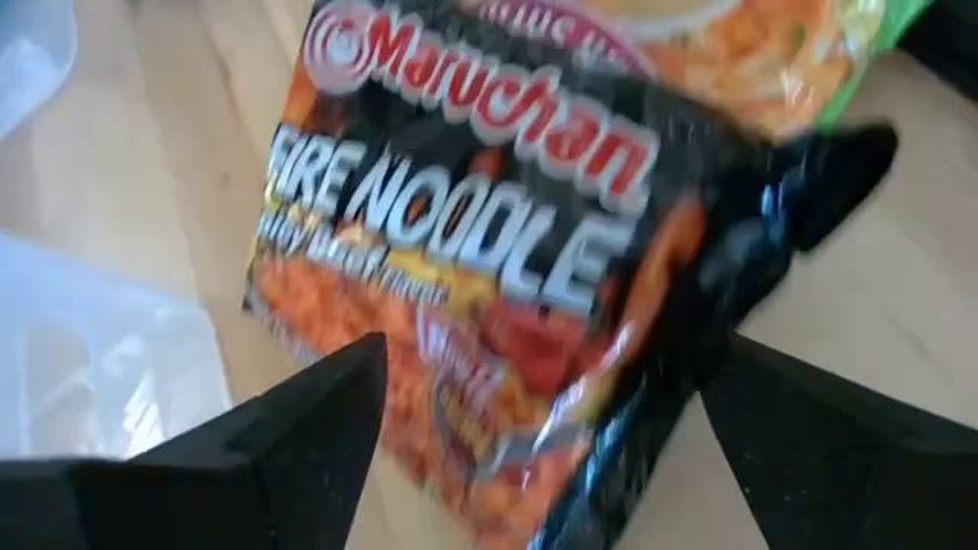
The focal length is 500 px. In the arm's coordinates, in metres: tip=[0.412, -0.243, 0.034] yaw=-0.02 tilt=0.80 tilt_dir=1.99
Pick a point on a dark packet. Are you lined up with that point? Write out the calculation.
Dark packet: at (489, 275)
Spot straight below the gripper: (539, 359)
Error right in the image ≈ -0.006 m
Error up in the image ≈ 0.016 m
Image right, in the arm's axes = (cos(yaw), sin(yaw)) = (cos(-0.02), sin(-0.02)) = (1.000, -0.020)
Image up, in the arm's axes = (-sin(yaw), cos(yaw)) = (0.020, 1.000)
Move = error right × image right + error up × image up = -0.006 × (1.000, -0.020) + 0.016 × (0.020, 1.000) = (-0.006, 0.016) m
New position = tip + move = (0.412, -0.243) + (-0.006, 0.016) = (0.406, -0.227) m
Distance to move = √((-0.006)² + 0.016²) = 0.017 m
Lined up (within 0.02 m)? 0.017 < 0.02, so yes
